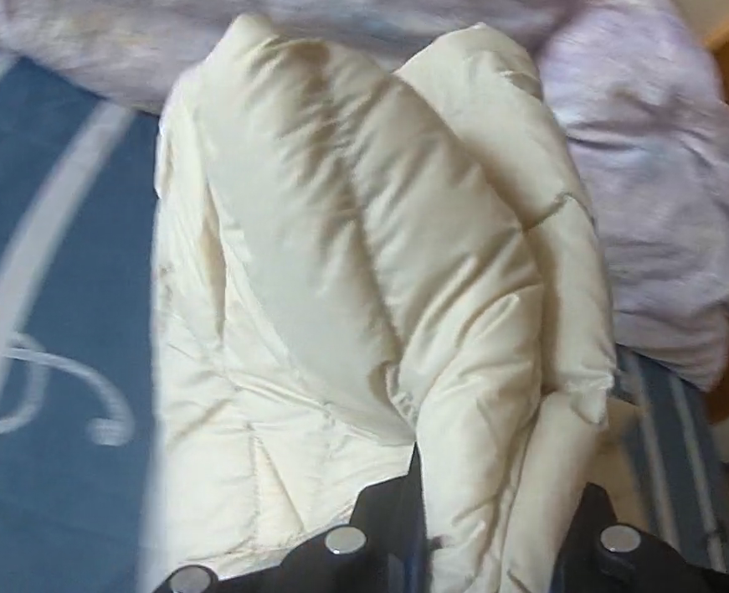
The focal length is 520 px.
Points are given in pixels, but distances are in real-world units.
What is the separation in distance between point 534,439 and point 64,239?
32.1cm

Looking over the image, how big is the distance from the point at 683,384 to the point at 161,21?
807mm

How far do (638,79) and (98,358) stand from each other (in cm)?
48.6

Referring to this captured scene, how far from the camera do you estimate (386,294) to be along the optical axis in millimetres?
101

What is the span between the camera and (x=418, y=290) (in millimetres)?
98

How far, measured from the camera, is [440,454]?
85 millimetres

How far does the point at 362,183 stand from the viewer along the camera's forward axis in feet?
0.331

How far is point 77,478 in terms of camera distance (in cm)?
23.5

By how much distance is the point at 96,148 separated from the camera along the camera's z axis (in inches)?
13.55

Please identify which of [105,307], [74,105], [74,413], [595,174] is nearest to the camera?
[74,413]

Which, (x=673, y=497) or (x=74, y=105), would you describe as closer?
(x=74, y=105)

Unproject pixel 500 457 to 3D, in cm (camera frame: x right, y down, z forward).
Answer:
(2.2, 2.7, 8.1)

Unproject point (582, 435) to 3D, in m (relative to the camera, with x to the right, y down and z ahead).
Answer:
(0.039, 0.025, 0.085)

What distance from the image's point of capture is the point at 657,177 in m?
0.442

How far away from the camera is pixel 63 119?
1.106 feet

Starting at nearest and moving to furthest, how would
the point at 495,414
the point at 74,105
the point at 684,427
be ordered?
the point at 495,414 → the point at 74,105 → the point at 684,427

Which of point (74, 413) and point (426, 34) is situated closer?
point (74, 413)

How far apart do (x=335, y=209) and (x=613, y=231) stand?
0.462 m

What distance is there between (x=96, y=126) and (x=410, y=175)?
0.358 metres

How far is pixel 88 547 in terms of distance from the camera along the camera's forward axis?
21.8 cm

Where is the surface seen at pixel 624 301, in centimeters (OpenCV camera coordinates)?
(30.0, 0.5, 54.4)

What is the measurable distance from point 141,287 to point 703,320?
0.632 m

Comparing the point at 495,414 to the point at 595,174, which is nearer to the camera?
the point at 495,414
